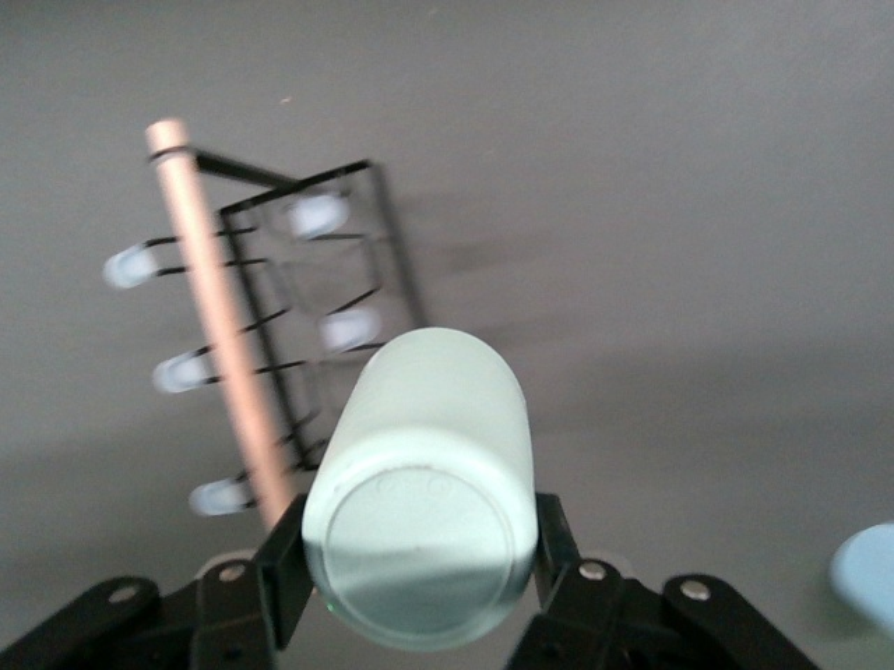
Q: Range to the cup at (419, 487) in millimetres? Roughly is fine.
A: about 120 millimeters
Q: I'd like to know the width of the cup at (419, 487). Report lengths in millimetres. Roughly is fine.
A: about 54 millimeters
